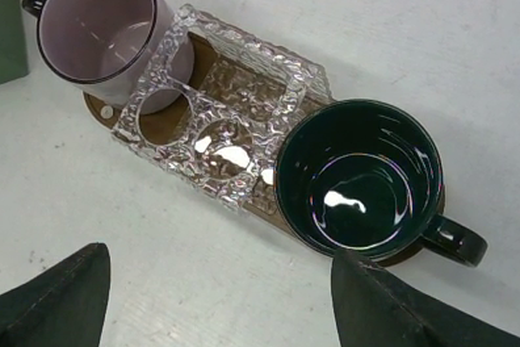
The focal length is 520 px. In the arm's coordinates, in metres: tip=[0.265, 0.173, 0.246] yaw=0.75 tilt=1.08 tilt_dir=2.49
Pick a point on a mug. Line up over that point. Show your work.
Mug: at (104, 17)
Where the gripper would land: (318, 278)
Offset right in the picture ~ -0.151 m
Offset up in the picture ~ 0.196 m
Picture right, in the arm's axes = (cos(yaw), sin(yaw)) = (cos(0.75), sin(0.75)) = (0.732, 0.682)
Picture up, in the arm's axes = (-sin(yaw), cos(yaw)) = (-0.682, 0.732)
Move = offset right * picture right + offset up * picture up = -0.151 * (0.732, 0.682) + 0.196 * (-0.682, 0.732) = (-0.244, 0.040) m
New position = tip + move = (0.265, 0.173) + (-0.244, 0.040) = (0.021, 0.213) m
Distance to move = sqrt((-0.244)**2 + 0.040**2) = 0.247 m
Lined up before moving (within 0.02 m)? 0.247 >= 0.02, so no
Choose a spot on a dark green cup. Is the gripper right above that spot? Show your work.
Dark green cup: at (357, 168)
Where the gripper would land: (318, 278)
Offset right in the picture ~ 0.034 m
Offset up in the picture ~ 0.073 m
Picture right, in the arm's axes = (cos(yaw), sin(yaw)) = (cos(0.75), sin(0.75)) = (0.732, 0.682)
Picture up, in the arm's axes = (-sin(yaw), cos(yaw)) = (-0.682, 0.732)
Move = offset right * picture right + offset up * picture up = 0.034 * (0.732, 0.682) + 0.073 * (-0.682, 0.732) = (-0.025, 0.077) m
New position = tip + move = (0.265, 0.173) + (-0.025, 0.077) = (0.240, 0.250) m
Distance to move = sqrt((-0.025)**2 + 0.077**2) = 0.081 m
Lined up (within 0.02 m)? 0.081 >= 0.02, so no
